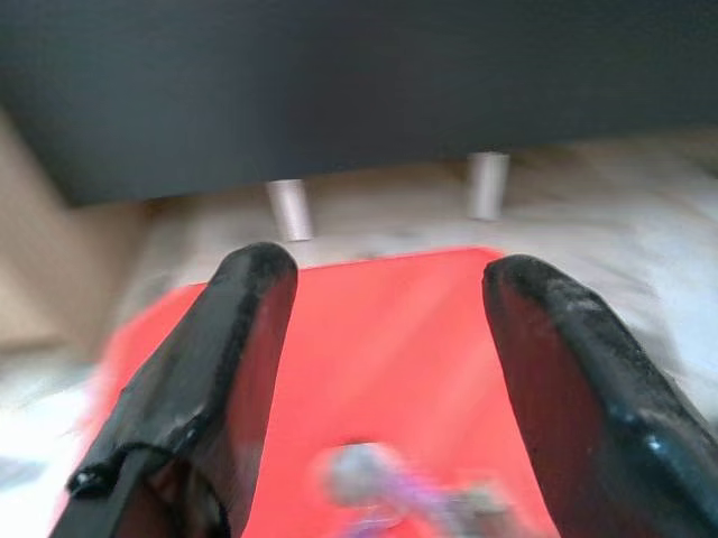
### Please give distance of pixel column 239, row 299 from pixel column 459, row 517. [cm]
Close to 14.7 centimetres.

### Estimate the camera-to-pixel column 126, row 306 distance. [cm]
The camera is 89.6 centimetres from pixel column 126, row 306.

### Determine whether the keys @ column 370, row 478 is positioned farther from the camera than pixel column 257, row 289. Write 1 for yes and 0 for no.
1

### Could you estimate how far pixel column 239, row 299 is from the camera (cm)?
That's 7.2 centimetres.

